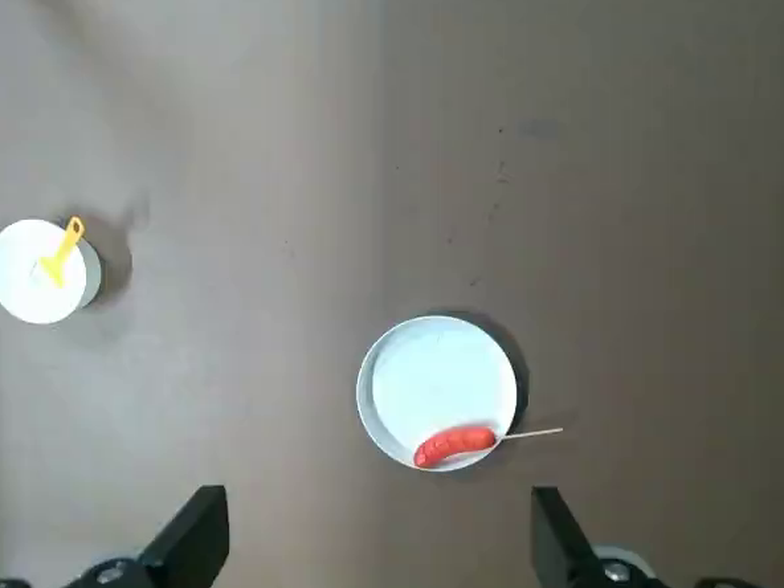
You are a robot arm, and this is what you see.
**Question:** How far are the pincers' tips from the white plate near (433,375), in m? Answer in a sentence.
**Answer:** The straight-line distance between the gripper tips and the white plate near (433,375) is 0.448 metres.

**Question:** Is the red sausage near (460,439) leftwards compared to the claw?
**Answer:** No.

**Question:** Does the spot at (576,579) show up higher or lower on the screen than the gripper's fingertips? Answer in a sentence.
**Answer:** The spot at (576,579) is lower in the shot.

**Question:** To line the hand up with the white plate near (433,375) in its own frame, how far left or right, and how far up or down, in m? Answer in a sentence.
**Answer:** The alignment correction needed for the white plate near (433,375) in the gripper's own frame is 0.033 metres to the right and 0.071 metres down.

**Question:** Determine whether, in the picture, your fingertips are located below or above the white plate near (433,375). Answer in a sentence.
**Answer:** In the picture, the fingertips are below the white plate near (433,375).

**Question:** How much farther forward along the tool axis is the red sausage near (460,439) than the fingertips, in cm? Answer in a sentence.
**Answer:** The red sausage near (460,439) lies ahead of the gripper tips, along the gripper axis, by 41.9 centimetres.

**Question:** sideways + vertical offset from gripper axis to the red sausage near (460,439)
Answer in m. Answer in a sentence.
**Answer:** In the end effector's frame, pointing the fingers straight at the red sausage near (460,439) calls for a shift of 0.063 metres to the right and 0.140 metres down.

